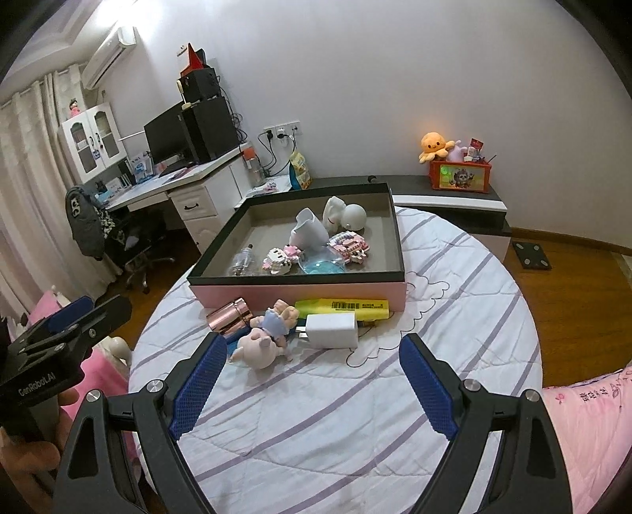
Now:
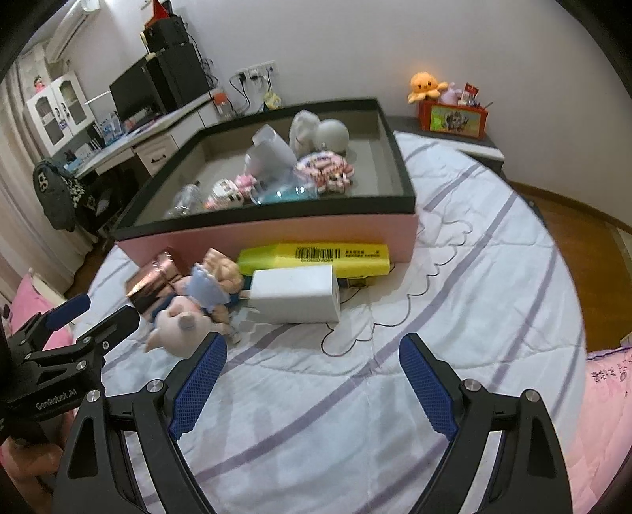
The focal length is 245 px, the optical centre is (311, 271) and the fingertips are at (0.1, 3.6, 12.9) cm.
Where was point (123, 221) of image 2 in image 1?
[194, 271]
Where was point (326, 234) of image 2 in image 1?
[350, 294]
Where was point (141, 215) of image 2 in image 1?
[207, 268]
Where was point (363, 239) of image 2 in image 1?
[373, 297]
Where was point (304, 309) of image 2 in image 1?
[336, 338]
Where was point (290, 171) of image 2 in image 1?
[324, 246]
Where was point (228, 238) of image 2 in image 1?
[286, 293]
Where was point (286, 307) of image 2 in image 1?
[326, 337]
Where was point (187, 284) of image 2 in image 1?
[261, 321]
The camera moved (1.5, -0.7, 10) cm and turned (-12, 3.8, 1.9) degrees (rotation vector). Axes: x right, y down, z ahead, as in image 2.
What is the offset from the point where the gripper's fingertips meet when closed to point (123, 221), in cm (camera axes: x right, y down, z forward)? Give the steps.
Same point in image 1: (194, 271)
Lens distortion: too large to triangulate
Depth ≈ 20.2 cm
Right of the camera ≈ -20.2 cm
Down from the camera ≈ -5.3 cm
Offset = (right, down, depth) − fingertips = (-20.2, -5.3, 20.2) − (0.1, 3.6, 12.9) = (-20.3, -8.9, 7.3) cm
Would closing now pinch that exact spot? no
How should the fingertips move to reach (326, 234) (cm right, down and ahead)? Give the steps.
Same point in image 1: (350, 294)
Lens distortion: small
Without the rotation = (350, 294) rotated by (12, -3.8, -1.9) degrees = (333, 241)
Disparity in x = 333 − 326 = 7 px, too small to triangulate
Depth ≈ 15.6 cm
Right of the camera = (x − centre x) × depth ÷ focal length = (326 − 311) × 15.6 ÷ 245 = 1.0 cm
Down from the camera = (y − centre y) × depth ÷ focal length = (234 − 271) × 15.6 ÷ 245 = -2.4 cm
Offset = (right, down, depth) − fingertips = (1.0, -2.4, 15.6) − (0.1, 3.6, 12.9) = (0.9, -6.0, 2.7) cm
Would closing now pinch that exact spot? no
